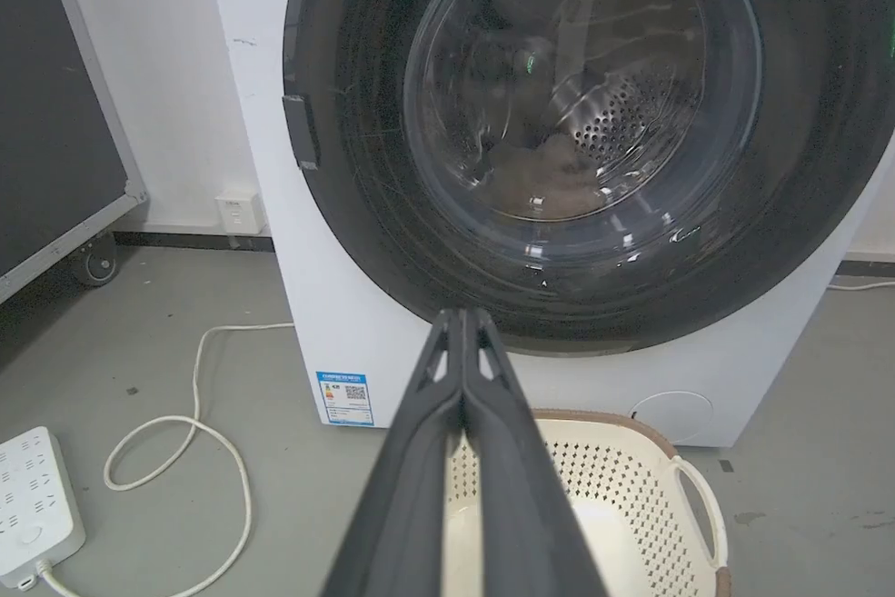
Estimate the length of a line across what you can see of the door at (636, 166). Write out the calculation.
True size ≈ 47.7 cm
Edge pixels: (300, 166), (875, 166)
Size in pixels = 875 − 300 = 575 px
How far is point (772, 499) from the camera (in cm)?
60.3
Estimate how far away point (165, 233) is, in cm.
113.6
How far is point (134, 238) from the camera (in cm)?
114.9
